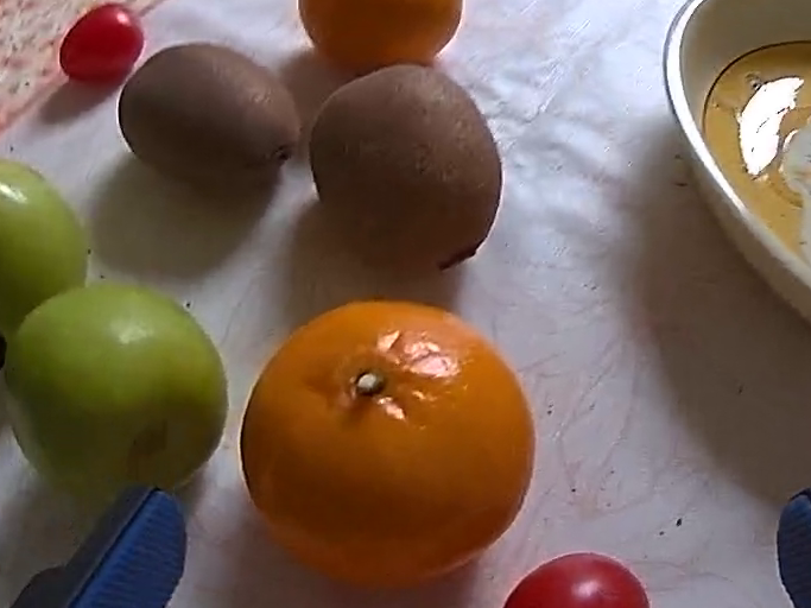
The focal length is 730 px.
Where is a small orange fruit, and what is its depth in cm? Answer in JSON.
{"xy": [387, 434], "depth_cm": 12.6}
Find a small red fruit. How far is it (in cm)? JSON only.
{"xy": [103, 48], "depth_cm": 23.7}
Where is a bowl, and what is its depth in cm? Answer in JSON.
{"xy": [756, 11], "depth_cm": 25.6}
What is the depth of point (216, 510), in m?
0.16
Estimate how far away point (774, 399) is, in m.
0.19
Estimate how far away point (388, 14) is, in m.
0.22
